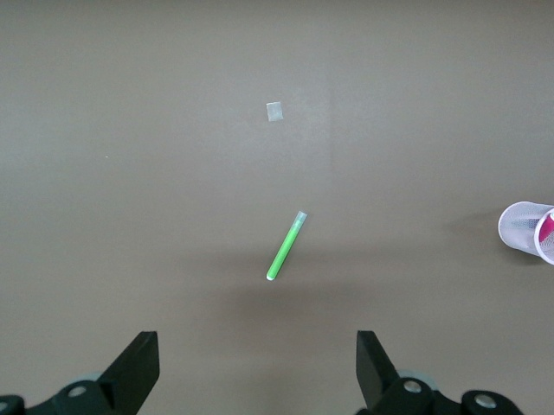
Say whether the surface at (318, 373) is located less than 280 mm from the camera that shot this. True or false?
false
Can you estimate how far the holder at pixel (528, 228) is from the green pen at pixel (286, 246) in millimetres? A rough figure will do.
371 mm
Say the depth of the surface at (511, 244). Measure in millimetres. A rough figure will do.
548 mm
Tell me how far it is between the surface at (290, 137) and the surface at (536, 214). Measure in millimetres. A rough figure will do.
388 mm
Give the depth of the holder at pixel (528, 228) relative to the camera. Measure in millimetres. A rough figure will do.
495 mm
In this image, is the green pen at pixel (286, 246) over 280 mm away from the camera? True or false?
true
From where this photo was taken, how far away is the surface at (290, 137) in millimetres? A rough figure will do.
559 mm
